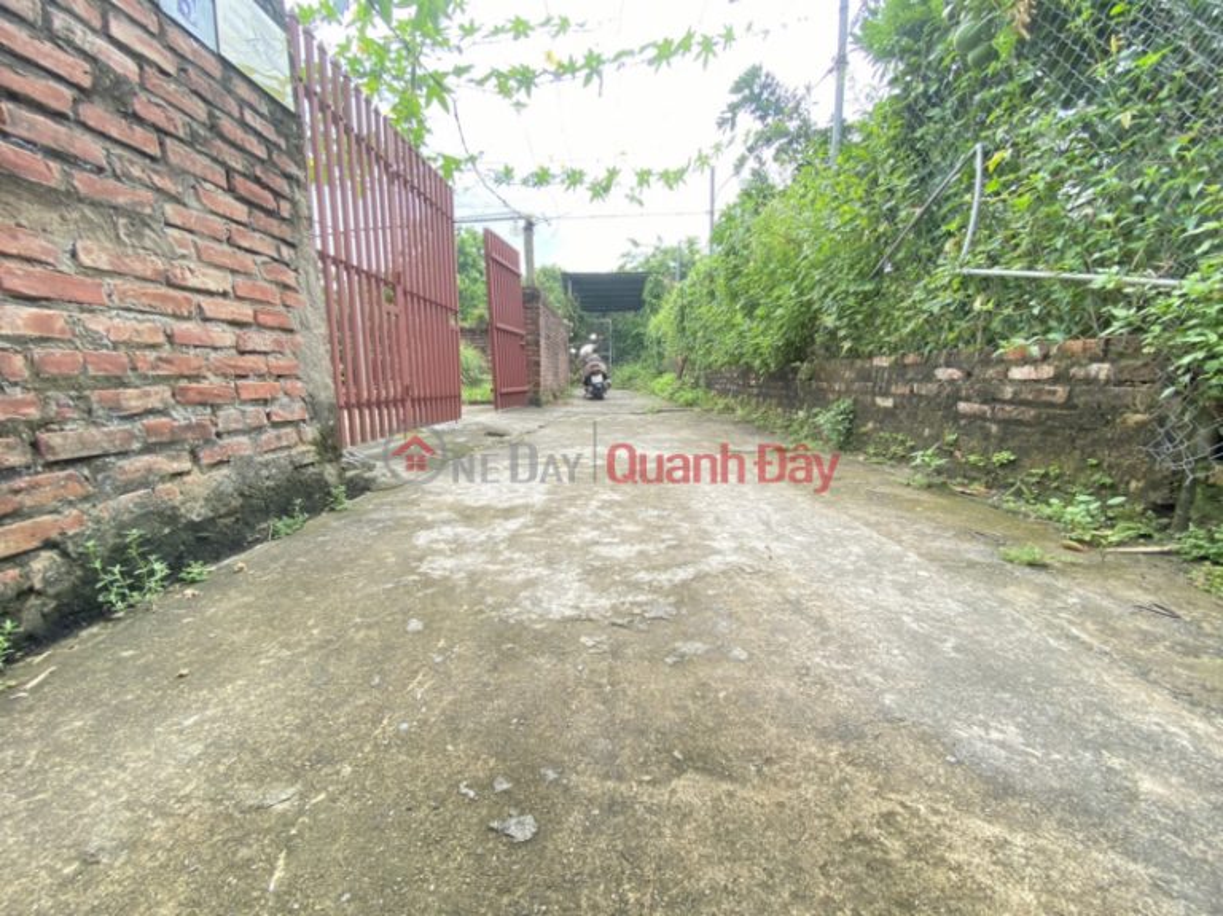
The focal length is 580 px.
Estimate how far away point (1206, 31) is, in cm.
142.7
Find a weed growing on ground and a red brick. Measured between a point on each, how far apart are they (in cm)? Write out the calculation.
Weed growing on ground: at (128, 574), depth ~ 110.8 cm
Red brick: at (86, 443), depth ~ 105.4 cm
Offset in the image plane ~ 24.9 cm
Depth offset = 110.8 - 105.4 = 5.4 cm
Straight-line distance = sqrt(offset in the image plane**2 + depth offset**2) = sqrt(24.9**2 + 5.4**2) = 25.5 cm
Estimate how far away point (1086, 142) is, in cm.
160.1
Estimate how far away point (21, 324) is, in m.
0.987
